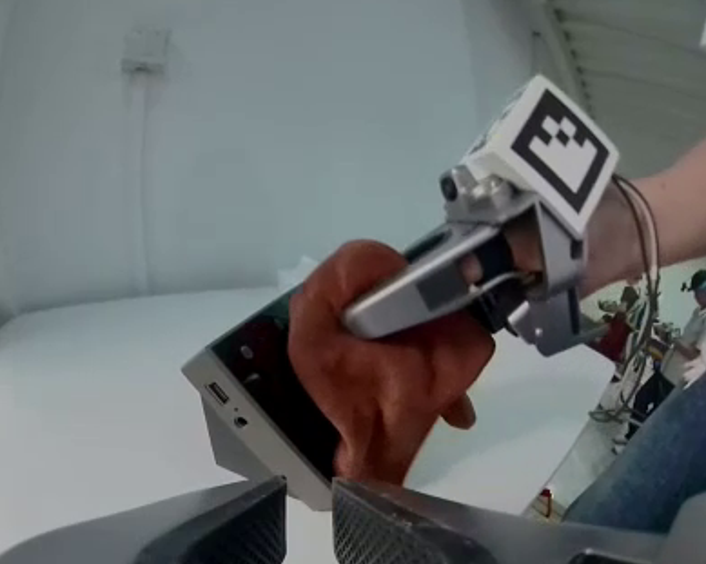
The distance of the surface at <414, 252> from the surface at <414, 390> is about 10 centimeters.
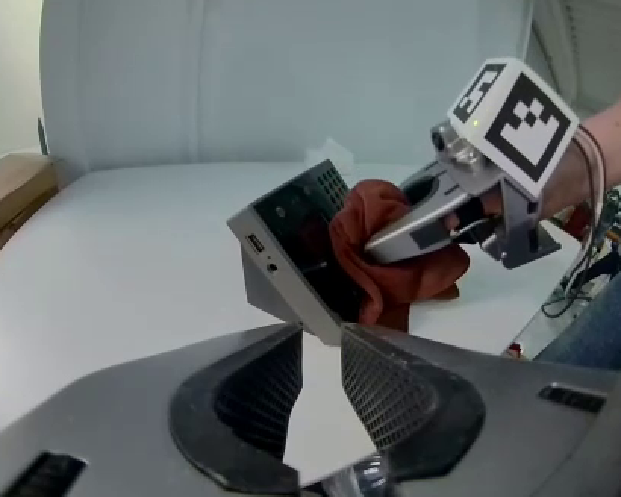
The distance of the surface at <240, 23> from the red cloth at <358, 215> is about 57 centimeters.
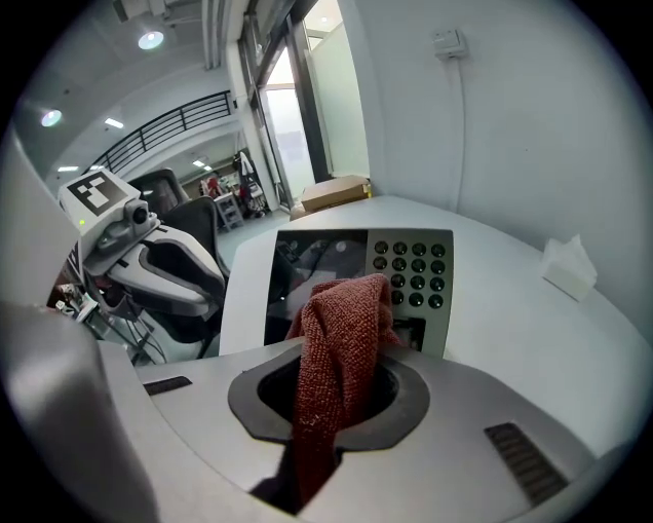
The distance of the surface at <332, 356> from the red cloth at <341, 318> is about 2 centimeters.
